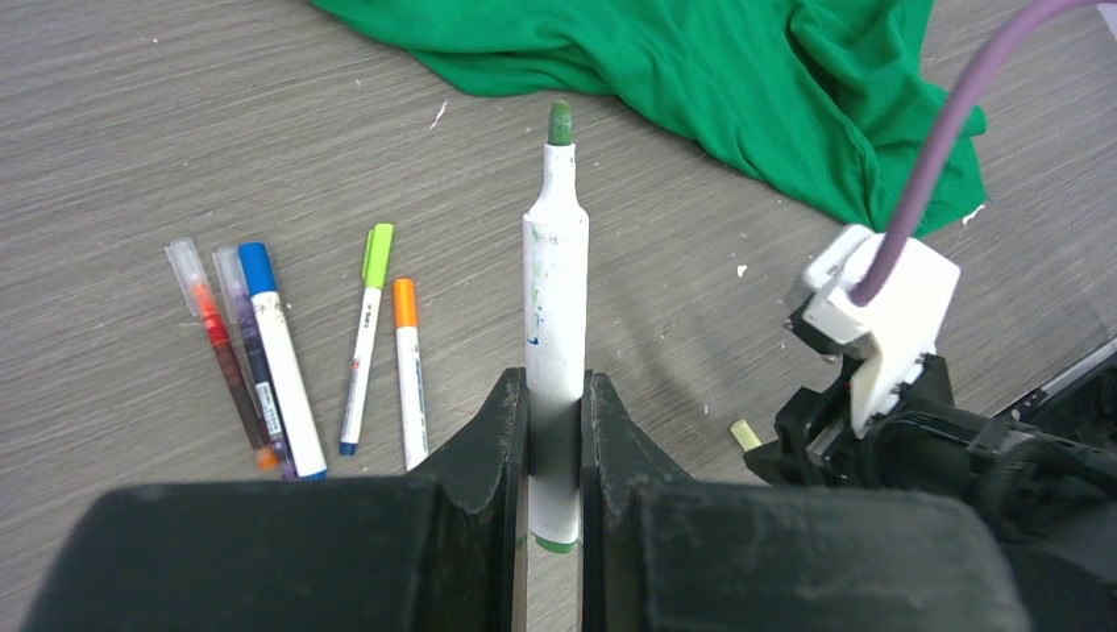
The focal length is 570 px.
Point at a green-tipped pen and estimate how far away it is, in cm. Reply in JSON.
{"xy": [556, 263], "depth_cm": 10.7}
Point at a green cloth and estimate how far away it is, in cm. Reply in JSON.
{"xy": [685, 66], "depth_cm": 39.6}
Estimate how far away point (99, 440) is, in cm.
30.4
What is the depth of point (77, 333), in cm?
31.0
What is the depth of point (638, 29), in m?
0.392
